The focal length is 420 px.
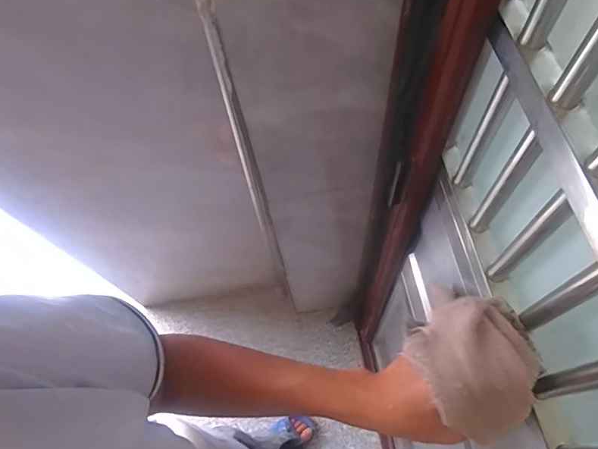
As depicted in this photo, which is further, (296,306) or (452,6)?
(296,306)

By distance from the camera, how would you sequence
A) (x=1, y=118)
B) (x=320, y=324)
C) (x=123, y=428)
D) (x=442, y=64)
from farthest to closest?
(x=320, y=324)
(x=1, y=118)
(x=442, y=64)
(x=123, y=428)

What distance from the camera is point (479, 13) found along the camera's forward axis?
0.347 metres

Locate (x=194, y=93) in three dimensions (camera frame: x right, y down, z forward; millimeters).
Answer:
(-169, -211, 702)

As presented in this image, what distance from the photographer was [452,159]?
491mm

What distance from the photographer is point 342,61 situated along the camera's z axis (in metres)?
0.505

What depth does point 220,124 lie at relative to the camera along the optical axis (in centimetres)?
79.0

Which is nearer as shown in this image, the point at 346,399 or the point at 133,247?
the point at 346,399

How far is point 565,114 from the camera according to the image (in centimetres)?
28.3

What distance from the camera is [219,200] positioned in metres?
0.960

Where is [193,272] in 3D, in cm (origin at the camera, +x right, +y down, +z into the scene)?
(-30.7, 14.2, 124.9)

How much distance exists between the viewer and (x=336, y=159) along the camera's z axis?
0.698 m

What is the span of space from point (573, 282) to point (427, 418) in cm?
15.2

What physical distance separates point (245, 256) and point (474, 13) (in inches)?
36.85

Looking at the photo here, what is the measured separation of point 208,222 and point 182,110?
33.9 centimetres

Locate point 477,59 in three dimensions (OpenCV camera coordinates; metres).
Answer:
(0.161, -0.148, 0.382)

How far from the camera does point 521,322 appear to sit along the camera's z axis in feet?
1.206

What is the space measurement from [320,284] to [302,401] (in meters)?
0.864

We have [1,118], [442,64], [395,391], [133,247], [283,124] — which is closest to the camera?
[395,391]

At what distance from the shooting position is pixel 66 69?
24.24 inches

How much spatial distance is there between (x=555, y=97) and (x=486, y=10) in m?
0.111

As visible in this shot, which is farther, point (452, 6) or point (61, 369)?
point (452, 6)

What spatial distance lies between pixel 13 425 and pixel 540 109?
359 millimetres
